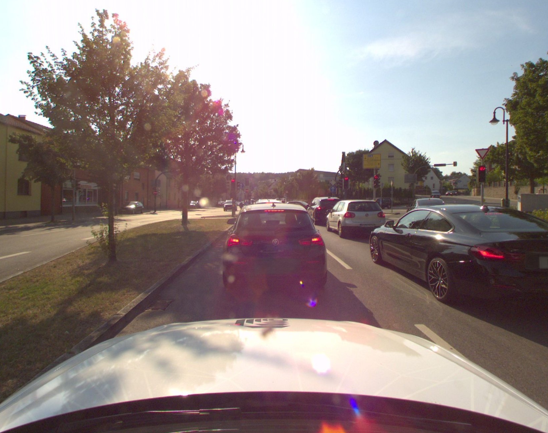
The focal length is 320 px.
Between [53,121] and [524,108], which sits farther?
[524,108]

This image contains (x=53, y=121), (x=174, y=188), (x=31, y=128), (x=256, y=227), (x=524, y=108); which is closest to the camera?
(x=256, y=227)

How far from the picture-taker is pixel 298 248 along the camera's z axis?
203 inches

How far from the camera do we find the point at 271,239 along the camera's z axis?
4963mm

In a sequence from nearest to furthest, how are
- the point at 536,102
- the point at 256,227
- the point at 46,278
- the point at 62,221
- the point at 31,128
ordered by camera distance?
the point at 256,227 → the point at 46,278 → the point at 536,102 → the point at 62,221 → the point at 31,128

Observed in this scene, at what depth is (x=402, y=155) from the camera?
6861 cm

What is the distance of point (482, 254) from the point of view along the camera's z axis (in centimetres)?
424

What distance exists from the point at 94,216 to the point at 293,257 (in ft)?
102

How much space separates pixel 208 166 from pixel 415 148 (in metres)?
50.8

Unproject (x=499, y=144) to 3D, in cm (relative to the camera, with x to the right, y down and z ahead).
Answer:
(1711, -552, 2530)

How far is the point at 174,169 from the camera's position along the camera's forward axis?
606 inches

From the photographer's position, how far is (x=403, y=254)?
26.5ft

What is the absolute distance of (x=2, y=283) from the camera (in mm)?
5327

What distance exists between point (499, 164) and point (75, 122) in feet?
96.2

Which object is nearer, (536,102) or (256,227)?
(256,227)

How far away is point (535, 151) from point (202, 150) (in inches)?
589

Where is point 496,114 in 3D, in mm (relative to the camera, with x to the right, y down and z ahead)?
(13287, -6112, 19797)

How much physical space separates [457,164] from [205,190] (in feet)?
169

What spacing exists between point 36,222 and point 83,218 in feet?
20.4

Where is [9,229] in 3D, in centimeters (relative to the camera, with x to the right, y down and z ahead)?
(-1500, 73, 1743)

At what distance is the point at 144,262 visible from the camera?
23.5 feet

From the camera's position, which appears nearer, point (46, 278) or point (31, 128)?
point (46, 278)

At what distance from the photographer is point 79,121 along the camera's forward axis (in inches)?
246
